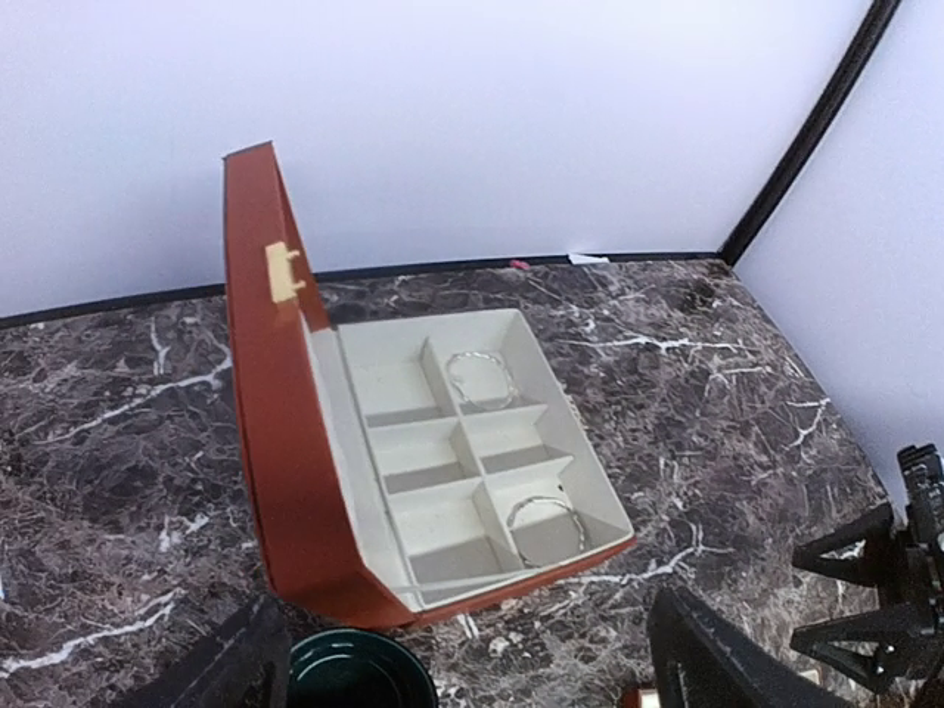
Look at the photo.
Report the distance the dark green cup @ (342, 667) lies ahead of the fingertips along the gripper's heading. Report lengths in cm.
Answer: 9.8
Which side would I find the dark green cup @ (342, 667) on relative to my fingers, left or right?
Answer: left
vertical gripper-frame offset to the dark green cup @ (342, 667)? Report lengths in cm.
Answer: down: 18.9
